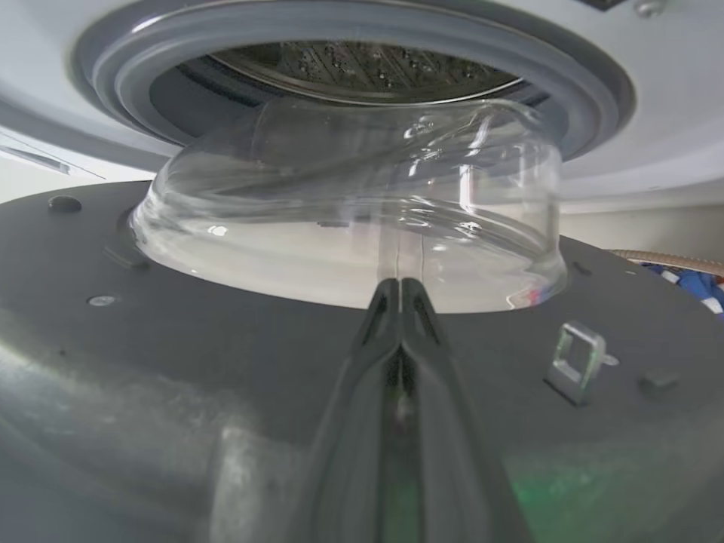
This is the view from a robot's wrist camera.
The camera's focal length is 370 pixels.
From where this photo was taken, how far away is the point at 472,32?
5 in.
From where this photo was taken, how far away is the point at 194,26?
6 in.
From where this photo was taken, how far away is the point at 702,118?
7 in.
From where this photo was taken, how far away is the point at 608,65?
6 in.
